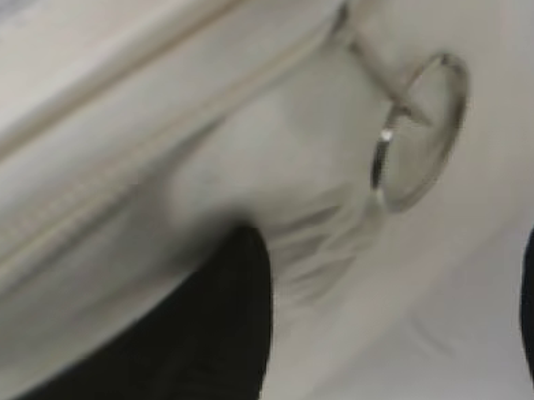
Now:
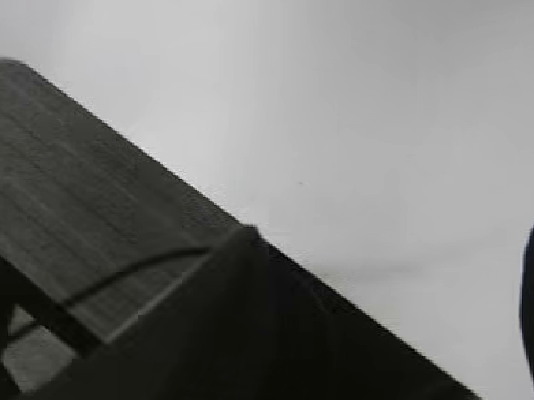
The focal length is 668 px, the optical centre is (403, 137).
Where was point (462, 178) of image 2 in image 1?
out of view
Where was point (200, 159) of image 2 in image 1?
out of view
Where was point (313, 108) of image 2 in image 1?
out of view
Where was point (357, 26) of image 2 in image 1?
out of view
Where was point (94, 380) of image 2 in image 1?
on the gripper
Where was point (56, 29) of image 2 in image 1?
out of view
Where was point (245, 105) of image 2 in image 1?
out of view
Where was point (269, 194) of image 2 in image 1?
out of view
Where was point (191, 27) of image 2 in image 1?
out of view
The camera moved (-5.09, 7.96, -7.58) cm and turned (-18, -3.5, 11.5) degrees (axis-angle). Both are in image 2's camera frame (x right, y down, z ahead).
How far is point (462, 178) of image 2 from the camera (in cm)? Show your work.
Same point in image 1: out of view, so can't triangulate
Depth ≈ 25.8 cm
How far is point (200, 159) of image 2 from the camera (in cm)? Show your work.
Same point in image 1: out of view, so can't triangulate
Depth ≈ 31.2 cm
